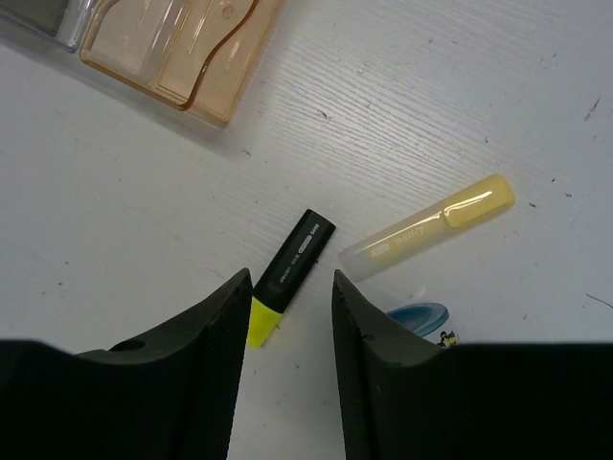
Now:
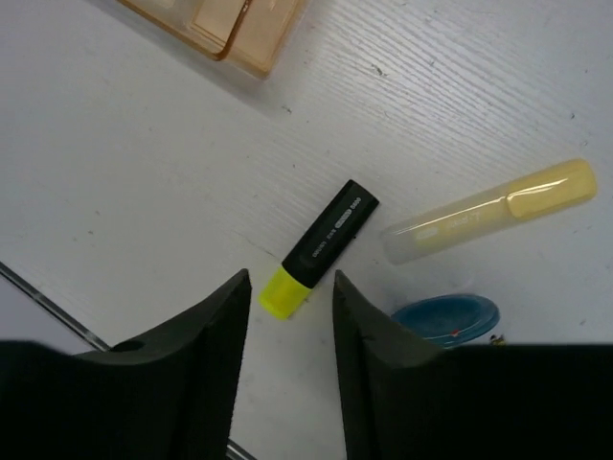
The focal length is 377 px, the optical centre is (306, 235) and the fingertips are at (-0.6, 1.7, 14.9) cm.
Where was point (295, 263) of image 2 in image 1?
[264, 289]
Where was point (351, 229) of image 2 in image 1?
[313, 253]
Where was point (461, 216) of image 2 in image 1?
[408, 231]
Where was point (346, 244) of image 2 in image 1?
[309, 269]
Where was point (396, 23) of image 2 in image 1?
[334, 76]
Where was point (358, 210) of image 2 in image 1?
[318, 235]
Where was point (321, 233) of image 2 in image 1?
[286, 260]
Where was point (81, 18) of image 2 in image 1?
[54, 86]
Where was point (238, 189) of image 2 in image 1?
[205, 227]
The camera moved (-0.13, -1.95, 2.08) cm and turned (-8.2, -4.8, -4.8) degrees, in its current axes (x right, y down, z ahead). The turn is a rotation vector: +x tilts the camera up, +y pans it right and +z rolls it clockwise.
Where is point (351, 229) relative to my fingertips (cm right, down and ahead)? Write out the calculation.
Same point in image 1: (313, 253)
Lens distortion: small
Without the rotation = (313, 253) rotated by (8.2, 4.8, 4.8) degrees = (346, 201)
Parallax in y = 201 − 229 = -28 px
Pixels from centre = 201 − 235 = -34 px
Depth = (focal length × move down − pixels from centre × move ahead) ÷ parallax = (377 × (-1.95) − (-34) × 2.08) ÷ (-28) = (-735.15 − (-70.72)) ÷ (-28) = -664.43 ÷ (-28) = 23.7 cm
Right of the camera = (x − centre x) × depth ÷ focal length = (351 − 306) × 23.7 ÷ 377 = 2.8 cm
Down from the camera = (y − centre y) × depth ÷ focal length = (229 − 235) × 23.7 ÷ 377 = -0.4 cm
Offset = (right, down, depth) − fingertips = (2.8, -0.4, 23.7) − (-0.6, 1.7, 14.9) = (3.4, -2.1, 8.8) cm
Would closing now pinch that exact spot? no
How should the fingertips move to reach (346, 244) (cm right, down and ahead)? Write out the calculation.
Same point in image 1: (309, 269)
Lens distortion: small
Without the rotation = (309, 269) rotated by (8.2, 4.8, 4.8) degrees = (340, 216)
Parallax in y = 216 − 244 = -28 px
Pixels from centre = 216 − 235 = -19 px
Depth = (focal length × move down − pixels from centre × move ahead) ÷ parallax = (377 × (-1.95) − (-19) × 2.08) ÷ (-28) = (-735.15 − (-39.52)) ÷ (-28) = -695.63 ÷ (-28) = 24.8 cm
Right of the camera = (x − centre x) × depth ÷ focal length = (346 − 306) × 24.8 ÷ 377 = 2.6 cm
Down from the camera = (y − centre y) × depth ÷ focal length = (244 − 235) × 24.8 ÷ 377 = 0.6 cm
Offset = (right, down, depth) − fingertips = (2.6, 0.6, 24.8) − (-0.6, 1.7, 14.9) = (3.2, -1.1, 9.9) cm
Would closing now pinch that exact spot? no
